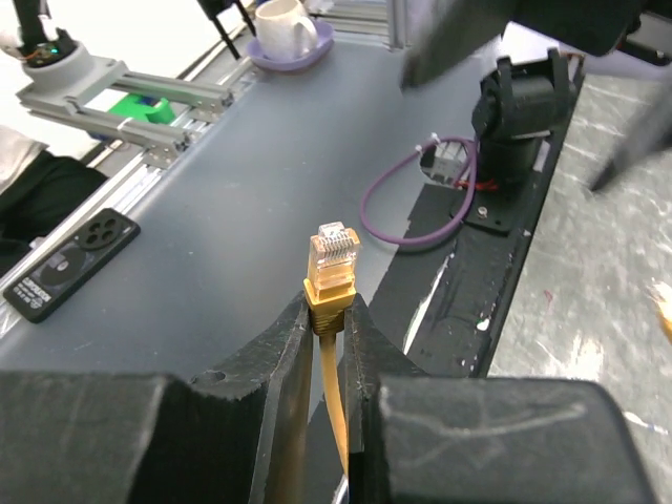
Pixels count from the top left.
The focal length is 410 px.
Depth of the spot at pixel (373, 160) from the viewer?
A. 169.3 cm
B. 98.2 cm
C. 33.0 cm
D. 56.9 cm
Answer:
D
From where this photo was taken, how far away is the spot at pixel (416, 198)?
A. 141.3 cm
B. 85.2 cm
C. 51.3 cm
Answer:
C
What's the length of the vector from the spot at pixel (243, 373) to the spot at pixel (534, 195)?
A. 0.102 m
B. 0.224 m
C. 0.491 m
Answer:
C
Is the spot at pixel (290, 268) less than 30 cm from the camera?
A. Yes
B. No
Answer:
B
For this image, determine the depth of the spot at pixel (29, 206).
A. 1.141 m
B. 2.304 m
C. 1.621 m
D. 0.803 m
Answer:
D
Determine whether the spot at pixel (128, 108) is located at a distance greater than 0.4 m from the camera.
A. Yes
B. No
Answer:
A
